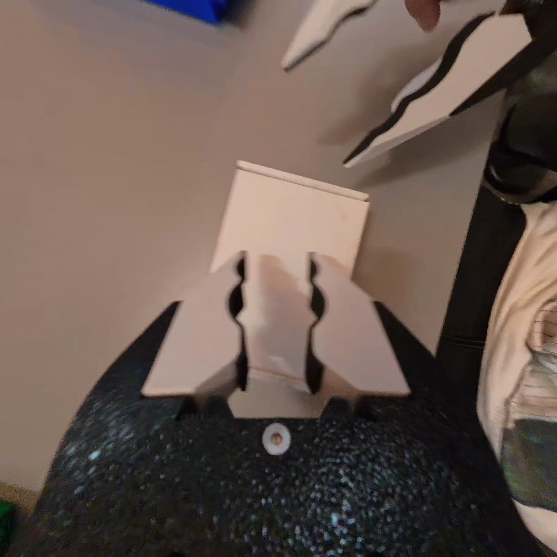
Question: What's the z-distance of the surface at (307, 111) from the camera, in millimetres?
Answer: The depth is 237 mm.

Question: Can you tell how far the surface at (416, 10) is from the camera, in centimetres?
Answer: It's about 15.1 cm away.

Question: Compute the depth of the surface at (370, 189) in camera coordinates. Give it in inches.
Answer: The surface at (370, 189) sits about 9.1 in away.

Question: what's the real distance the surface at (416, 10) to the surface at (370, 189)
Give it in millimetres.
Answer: 117 mm or so.

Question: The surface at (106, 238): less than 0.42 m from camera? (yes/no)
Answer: Yes

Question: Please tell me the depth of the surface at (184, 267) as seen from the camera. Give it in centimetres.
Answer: It's roughly 23.5 cm from the lens.

